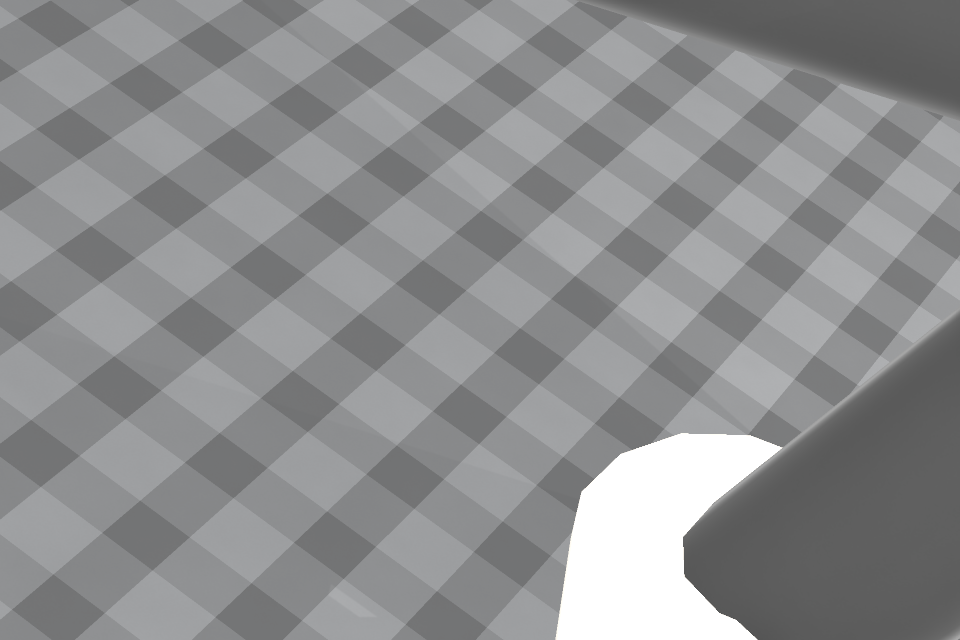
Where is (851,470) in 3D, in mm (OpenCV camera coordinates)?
(103, 42, 680)

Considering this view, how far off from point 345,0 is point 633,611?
1.645 feet

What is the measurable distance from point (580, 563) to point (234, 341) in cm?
24.3

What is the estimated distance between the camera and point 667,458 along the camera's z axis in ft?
2.51

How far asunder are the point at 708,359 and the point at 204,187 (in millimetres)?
226

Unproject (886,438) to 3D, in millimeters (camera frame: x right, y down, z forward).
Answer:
(111, 32, 672)

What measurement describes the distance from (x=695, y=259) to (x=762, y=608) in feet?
1.36

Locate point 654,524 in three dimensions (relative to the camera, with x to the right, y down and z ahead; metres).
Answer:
(0.053, 0.062, 0.743)

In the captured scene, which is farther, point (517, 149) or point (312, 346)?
point (517, 149)

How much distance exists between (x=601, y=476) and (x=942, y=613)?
0.14 m

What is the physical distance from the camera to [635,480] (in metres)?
0.77

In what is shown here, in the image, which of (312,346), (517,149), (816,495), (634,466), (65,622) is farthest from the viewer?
(517,149)

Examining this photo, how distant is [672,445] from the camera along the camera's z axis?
0.77 m

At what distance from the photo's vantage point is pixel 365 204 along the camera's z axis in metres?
1.04

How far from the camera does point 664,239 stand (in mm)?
1102

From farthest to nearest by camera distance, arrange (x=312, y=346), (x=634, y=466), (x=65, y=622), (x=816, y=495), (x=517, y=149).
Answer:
(x=517, y=149), (x=312, y=346), (x=65, y=622), (x=634, y=466), (x=816, y=495)

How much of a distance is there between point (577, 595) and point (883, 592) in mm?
107

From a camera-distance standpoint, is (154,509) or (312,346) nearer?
(154,509)

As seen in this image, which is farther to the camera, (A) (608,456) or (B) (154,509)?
(A) (608,456)

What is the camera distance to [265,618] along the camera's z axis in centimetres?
86.0

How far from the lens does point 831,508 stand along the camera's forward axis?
683mm

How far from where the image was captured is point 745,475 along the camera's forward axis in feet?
2.47

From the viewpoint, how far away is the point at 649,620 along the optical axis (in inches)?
27.99
